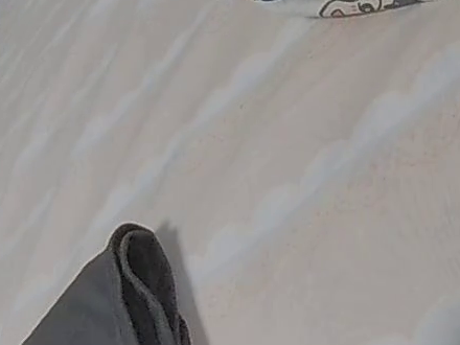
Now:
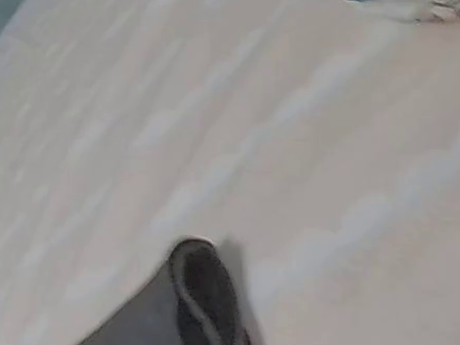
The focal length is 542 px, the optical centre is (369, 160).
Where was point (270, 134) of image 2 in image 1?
[194, 133]
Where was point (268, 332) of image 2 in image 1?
[192, 325]
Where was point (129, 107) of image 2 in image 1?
[71, 113]
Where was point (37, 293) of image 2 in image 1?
out of view
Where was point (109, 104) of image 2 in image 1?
[54, 111]
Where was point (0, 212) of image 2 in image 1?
out of view
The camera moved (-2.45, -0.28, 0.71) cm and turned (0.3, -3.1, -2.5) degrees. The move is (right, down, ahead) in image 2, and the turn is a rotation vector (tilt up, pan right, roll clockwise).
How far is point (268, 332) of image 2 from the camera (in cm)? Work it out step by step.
Match in image 1: (192, 325)
Lens distortion: too large to triangulate
Depth ~ 21.7 cm
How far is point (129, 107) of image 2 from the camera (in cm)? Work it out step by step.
Match in image 1: (71, 113)
Lens distortion: too large to triangulate
Depth ~ 40.1 cm
